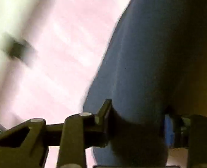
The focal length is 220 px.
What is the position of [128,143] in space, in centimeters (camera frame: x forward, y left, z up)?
(13.0, -1.4, -3.6)

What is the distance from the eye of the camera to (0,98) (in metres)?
0.860

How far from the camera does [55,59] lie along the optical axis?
2.114 ft

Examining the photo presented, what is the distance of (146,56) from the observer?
0.128m

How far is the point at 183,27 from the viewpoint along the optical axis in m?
0.127

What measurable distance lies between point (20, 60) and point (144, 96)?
84.2 centimetres

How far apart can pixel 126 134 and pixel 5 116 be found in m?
0.865

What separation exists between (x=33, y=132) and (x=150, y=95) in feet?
0.227

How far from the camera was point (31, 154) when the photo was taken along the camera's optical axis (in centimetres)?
7.5

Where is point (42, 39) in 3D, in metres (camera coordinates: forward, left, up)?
(0.844, 0.243, 0.168)

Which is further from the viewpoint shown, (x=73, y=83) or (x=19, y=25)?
(x=19, y=25)

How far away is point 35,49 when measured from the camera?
0.881 metres

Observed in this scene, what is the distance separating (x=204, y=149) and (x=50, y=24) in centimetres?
84.3

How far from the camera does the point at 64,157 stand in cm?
7.4

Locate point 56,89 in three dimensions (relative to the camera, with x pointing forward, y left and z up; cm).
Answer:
(55.5, 11.8, -1.6)

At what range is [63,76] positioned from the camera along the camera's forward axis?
1.809 feet

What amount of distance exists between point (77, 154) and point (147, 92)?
2.55 inches

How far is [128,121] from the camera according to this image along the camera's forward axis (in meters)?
0.129

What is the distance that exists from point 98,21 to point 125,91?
0.396 meters
